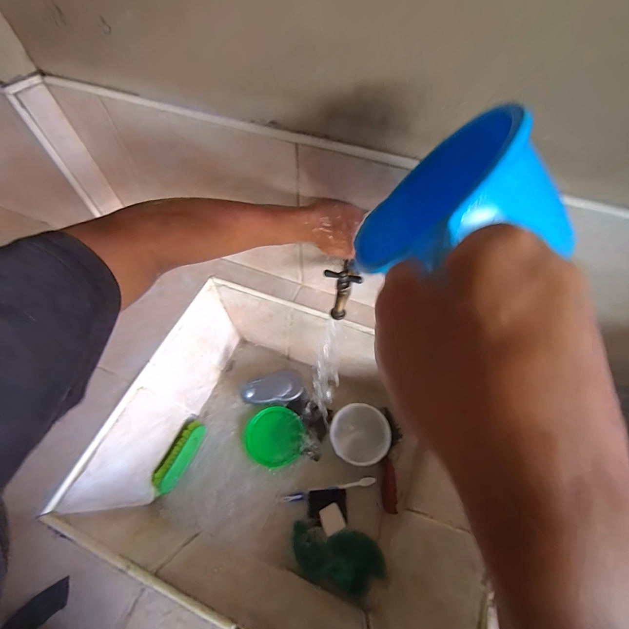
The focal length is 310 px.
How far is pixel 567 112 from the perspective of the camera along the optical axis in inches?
11.09

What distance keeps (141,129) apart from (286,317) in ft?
1.30

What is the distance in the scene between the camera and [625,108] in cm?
26.5

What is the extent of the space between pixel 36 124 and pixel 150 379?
438mm

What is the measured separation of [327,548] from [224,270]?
0.56m

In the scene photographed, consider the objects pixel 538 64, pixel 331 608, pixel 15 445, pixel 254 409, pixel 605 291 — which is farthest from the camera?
pixel 254 409

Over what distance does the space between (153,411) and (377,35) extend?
0.63 metres

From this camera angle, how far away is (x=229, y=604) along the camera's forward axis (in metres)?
0.40

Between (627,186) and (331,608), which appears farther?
(331,608)

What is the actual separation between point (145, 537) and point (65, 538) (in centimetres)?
10.3

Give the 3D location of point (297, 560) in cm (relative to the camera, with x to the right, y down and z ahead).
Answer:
(-2.9, 42.8, 53.1)

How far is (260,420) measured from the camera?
2.145 feet

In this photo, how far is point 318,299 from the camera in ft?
2.09

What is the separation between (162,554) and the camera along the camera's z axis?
447mm

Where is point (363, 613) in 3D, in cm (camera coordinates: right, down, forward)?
(7.7, 47.7, 48.7)

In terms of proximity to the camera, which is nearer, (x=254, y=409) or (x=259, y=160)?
(x=259, y=160)

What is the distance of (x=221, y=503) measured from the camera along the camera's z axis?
1.895 feet

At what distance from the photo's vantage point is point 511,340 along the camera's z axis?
0.07 m

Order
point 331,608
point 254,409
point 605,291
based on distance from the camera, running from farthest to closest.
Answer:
1. point 254,409
2. point 331,608
3. point 605,291

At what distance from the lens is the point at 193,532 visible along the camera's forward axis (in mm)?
537

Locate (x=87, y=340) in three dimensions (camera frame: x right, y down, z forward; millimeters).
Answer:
(-161, 18, 216)

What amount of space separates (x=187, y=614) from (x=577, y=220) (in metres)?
0.64

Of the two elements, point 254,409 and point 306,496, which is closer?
point 306,496
